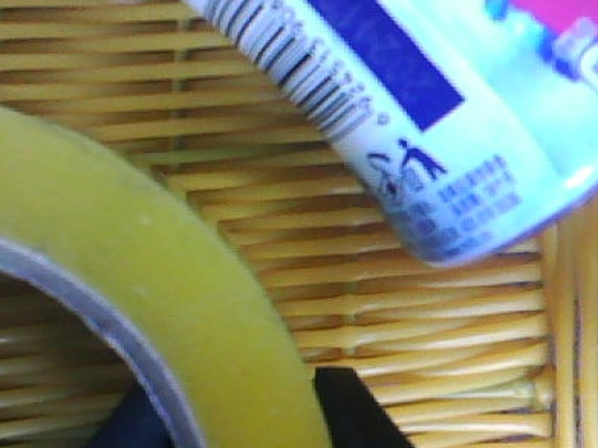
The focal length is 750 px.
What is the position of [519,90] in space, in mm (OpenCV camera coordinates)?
(27, -16, 94)

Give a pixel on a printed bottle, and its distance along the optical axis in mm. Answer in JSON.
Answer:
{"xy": [424, 72], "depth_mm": 96}

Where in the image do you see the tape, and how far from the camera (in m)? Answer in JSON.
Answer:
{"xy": [147, 242], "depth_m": 0.086}

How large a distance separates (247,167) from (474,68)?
0.054m

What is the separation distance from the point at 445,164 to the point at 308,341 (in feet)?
0.175

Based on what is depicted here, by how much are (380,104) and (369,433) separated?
4.2cm

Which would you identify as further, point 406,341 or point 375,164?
point 406,341

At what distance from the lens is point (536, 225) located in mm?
98

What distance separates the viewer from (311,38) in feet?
0.324

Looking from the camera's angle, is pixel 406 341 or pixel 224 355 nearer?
pixel 224 355

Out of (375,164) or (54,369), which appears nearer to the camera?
(375,164)

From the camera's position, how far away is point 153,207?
0.284 feet

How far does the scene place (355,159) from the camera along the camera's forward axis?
0.109 meters

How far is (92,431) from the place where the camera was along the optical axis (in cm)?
13.7

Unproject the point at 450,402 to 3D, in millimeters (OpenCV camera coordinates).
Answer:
(28, 34, 144)

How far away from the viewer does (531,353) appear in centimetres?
14.6

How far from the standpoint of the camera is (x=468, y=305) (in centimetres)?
14.4

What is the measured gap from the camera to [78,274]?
0.277ft
